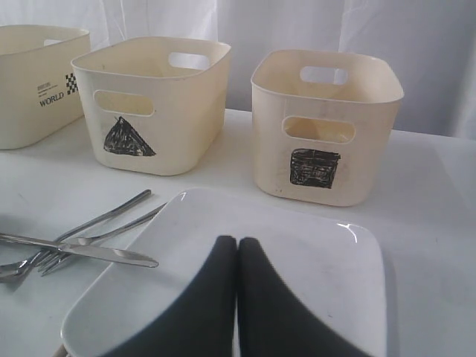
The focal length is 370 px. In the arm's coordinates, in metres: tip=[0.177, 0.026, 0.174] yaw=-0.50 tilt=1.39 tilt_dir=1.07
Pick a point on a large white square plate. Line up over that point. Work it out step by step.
Large white square plate: pixel (327, 282)
Spot straight below the gripper: below the picture
Offset right in the picture ~ 0.086 m
Offset up in the picture ~ 0.151 m
Picture right, in the arm's axes = (cos(yaw), sin(yaw)) = (cos(-0.50), sin(-0.50)) = (0.878, -0.479)
Picture up, in the arm's axes = (-sin(yaw), cos(yaw)) = (0.479, 0.878)
Move = offset right * picture right + offset up * picture up = 0.086 * (0.878, -0.479) + 0.151 * (0.479, 0.878) = (0.148, 0.091) m
Target = tip + move = (0.177, 0.026) + (0.148, 0.091) = (0.325, 0.117) m
Distance to move = sqrt(0.148**2 + 0.091**2) = 0.174 m
Lined up to begin with (within 0.02 m)? 0.174 >= 0.02, so no
